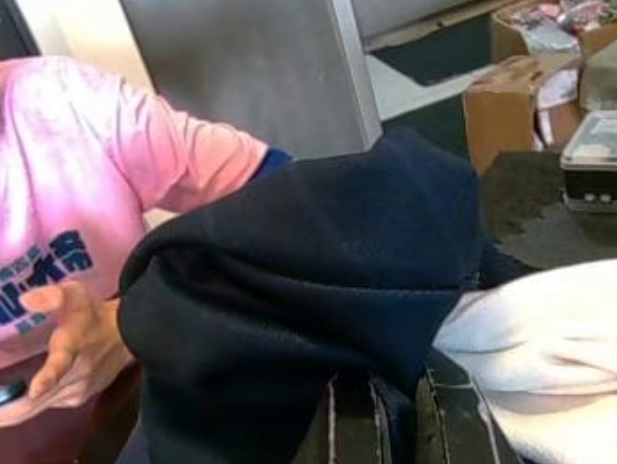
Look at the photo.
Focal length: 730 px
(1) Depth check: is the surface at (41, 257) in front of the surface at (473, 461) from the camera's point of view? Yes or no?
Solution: No.
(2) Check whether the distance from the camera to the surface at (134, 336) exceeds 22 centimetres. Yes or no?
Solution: No.
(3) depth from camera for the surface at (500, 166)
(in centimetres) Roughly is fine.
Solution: Roughly 67 centimetres.
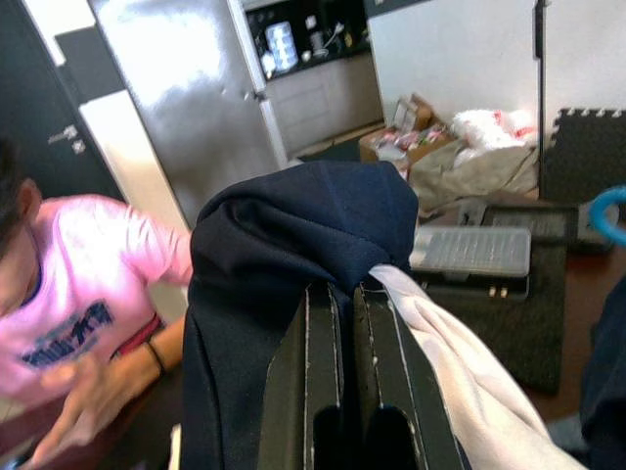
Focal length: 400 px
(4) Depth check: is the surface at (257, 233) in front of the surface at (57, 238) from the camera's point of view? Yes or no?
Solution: Yes.
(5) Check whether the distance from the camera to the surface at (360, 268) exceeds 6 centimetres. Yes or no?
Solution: Yes.
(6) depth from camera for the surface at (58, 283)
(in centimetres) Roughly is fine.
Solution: Roughly 56 centimetres.
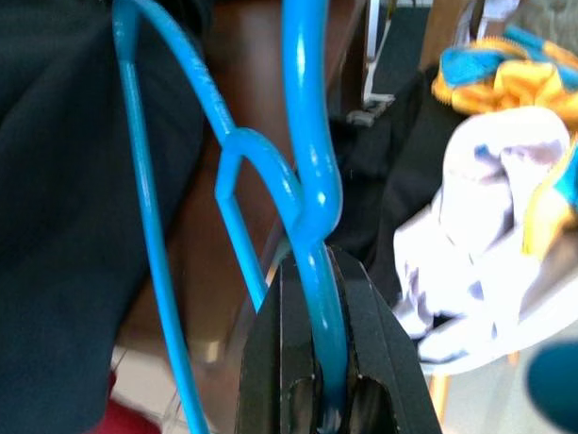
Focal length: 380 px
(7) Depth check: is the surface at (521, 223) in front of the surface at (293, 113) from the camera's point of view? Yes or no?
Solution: No.
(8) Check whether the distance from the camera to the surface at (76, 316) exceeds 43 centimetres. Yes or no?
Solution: No.
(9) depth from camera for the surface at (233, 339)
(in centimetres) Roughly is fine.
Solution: Roughly 21 centimetres.
